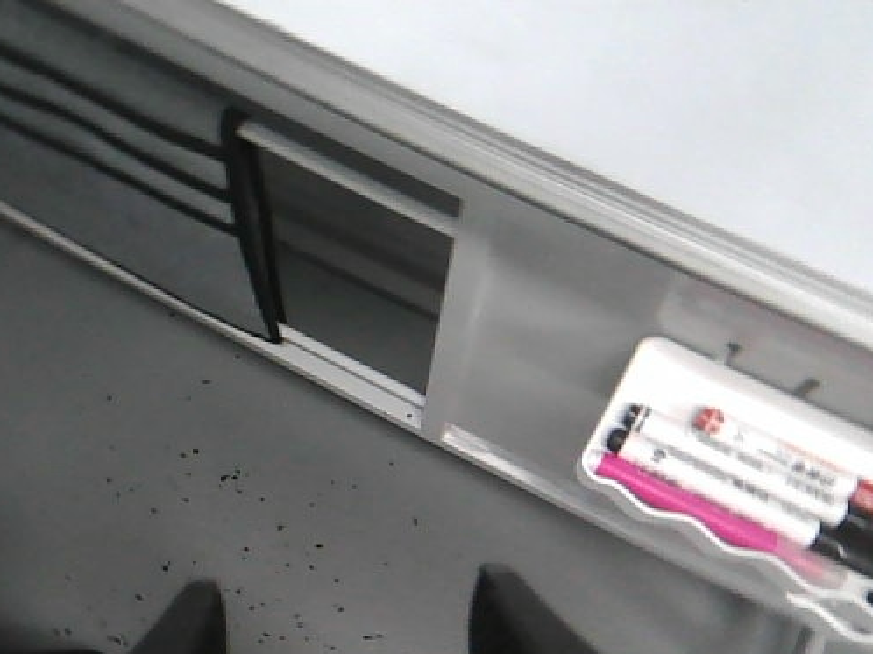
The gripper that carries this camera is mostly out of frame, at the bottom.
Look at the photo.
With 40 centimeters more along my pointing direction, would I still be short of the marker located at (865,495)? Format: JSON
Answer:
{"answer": false}
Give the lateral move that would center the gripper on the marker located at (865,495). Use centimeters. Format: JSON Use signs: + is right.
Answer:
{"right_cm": 25.2}
